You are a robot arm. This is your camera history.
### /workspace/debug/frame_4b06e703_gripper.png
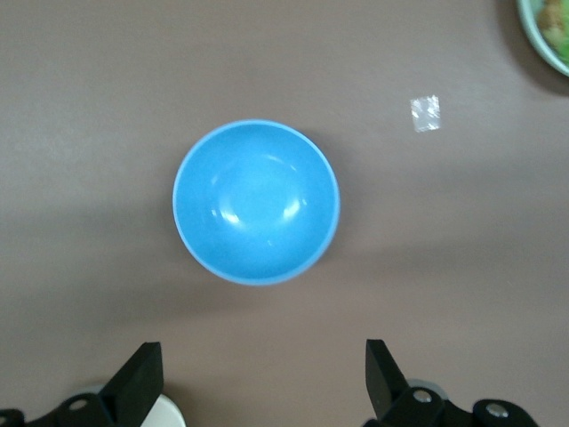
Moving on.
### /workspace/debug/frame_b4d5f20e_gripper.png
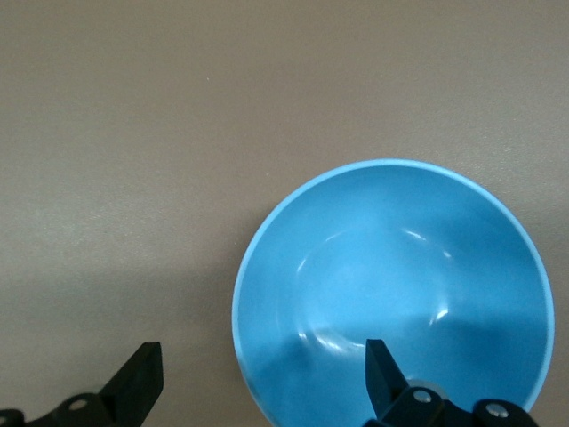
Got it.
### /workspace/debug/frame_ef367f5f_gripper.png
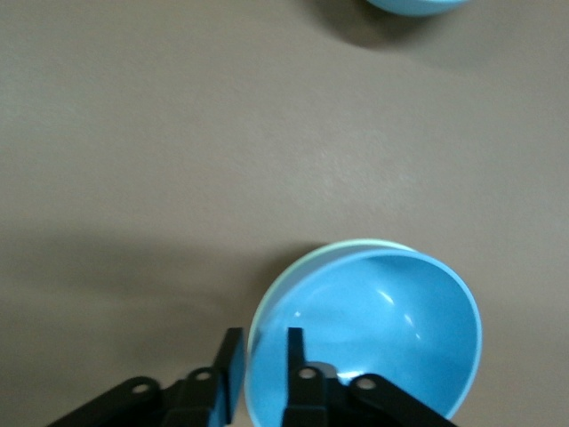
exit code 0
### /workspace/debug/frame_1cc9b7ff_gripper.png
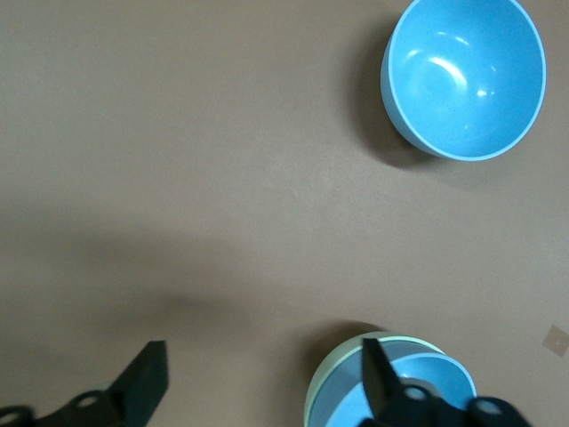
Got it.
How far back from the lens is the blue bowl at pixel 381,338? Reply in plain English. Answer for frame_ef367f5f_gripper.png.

The camera's distance to the blue bowl at pixel 381,338 comes out to 22.3 cm.

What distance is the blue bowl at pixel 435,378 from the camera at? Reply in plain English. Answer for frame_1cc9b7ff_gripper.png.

From where the picture was taken, the blue bowl at pixel 435,378 is about 26.7 cm away.

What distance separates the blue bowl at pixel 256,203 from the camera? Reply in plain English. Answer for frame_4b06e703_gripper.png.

The camera sees the blue bowl at pixel 256,203 at a depth of 32.9 cm.

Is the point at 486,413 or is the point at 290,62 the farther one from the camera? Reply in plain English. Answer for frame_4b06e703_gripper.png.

Ranking the point at 486,413 and the point at 290,62 by depth, the farther comes out as the point at 290,62.

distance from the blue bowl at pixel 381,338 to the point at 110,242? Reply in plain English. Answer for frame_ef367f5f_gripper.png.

The distance of the blue bowl at pixel 381,338 from the point at 110,242 is about 19.3 cm.

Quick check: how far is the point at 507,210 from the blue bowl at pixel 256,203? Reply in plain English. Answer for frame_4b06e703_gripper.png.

The point at 507,210 and the blue bowl at pixel 256,203 sit about 25.6 cm from each other.

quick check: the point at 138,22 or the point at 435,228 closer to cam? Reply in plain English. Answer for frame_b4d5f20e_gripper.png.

Between the point at 435,228 and the point at 138,22, the nearer to the camera turns out to be the point at 435,228.

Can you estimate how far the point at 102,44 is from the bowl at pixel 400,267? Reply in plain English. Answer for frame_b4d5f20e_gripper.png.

The real-world distance between the bowl at pixel 400,267 and the point at 102,44 is approximately 22.5 cm.

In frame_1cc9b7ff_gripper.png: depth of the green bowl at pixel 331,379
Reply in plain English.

The camera is separated from the green bowl at pixel 331,379 by 24.2 cm.

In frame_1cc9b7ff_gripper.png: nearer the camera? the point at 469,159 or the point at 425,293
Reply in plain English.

The nearer to the camera, of the point at 469,159 and the point at 425,293, is the point at 469,159.

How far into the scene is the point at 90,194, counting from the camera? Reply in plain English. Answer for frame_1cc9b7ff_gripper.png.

In camera coordinates, the point at 90,194 has a depth of 26.6 cm.

